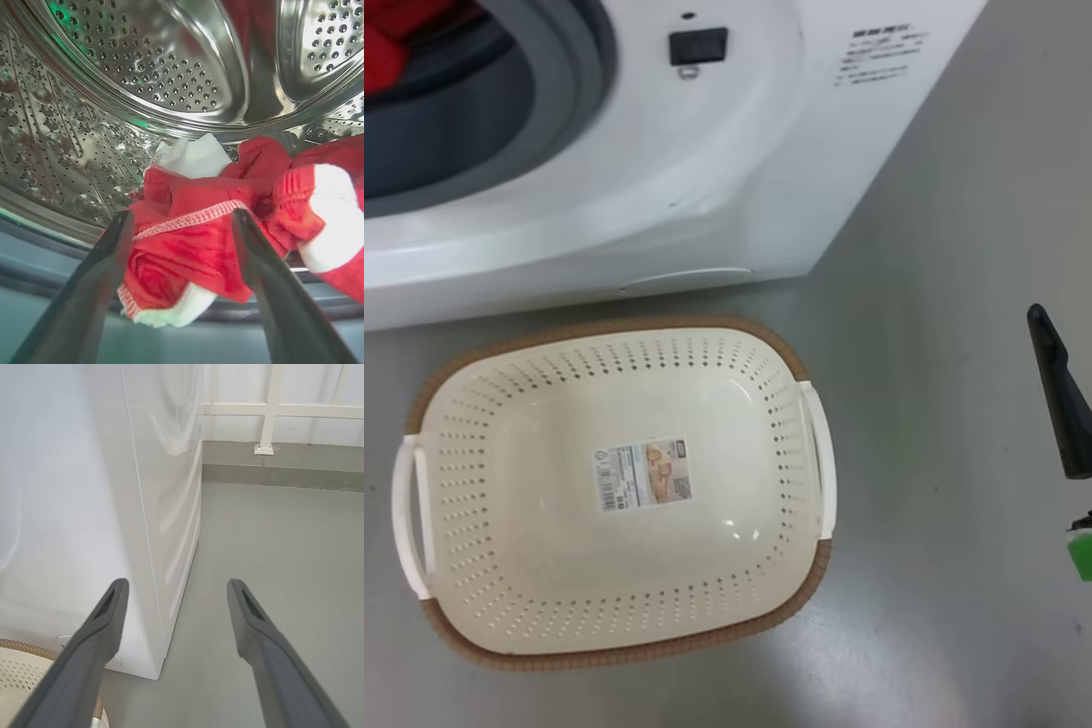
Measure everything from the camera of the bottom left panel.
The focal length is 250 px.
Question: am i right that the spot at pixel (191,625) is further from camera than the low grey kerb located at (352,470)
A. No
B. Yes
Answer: A.

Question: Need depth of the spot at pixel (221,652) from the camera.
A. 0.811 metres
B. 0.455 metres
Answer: B.

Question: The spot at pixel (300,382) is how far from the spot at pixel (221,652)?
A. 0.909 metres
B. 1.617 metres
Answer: A.

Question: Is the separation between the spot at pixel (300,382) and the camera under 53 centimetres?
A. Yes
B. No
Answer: B.

